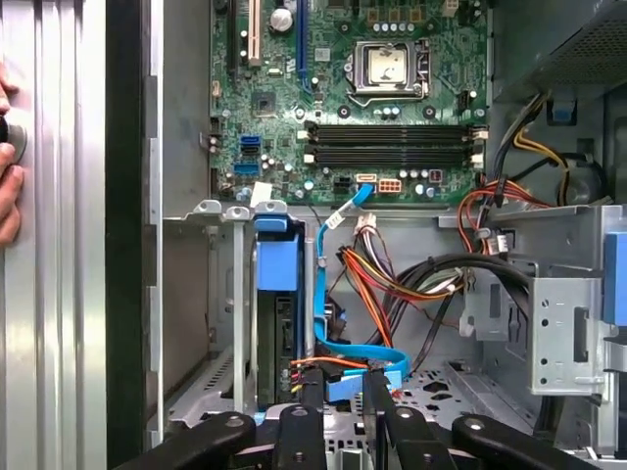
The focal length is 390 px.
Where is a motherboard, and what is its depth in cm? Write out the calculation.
Pixel: (338, 95)
Endpoints: (211, 102), (486, 102)
Size in pixels = 486 - 211 = 275 px
Actual size ≈ 24.5 cm
Depth = focal length · actual size / size in pixels = 390 · 24.5 / 275 = 34.7 cm
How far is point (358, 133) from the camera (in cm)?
34.0
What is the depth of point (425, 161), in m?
0.337
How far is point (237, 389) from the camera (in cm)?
21.3
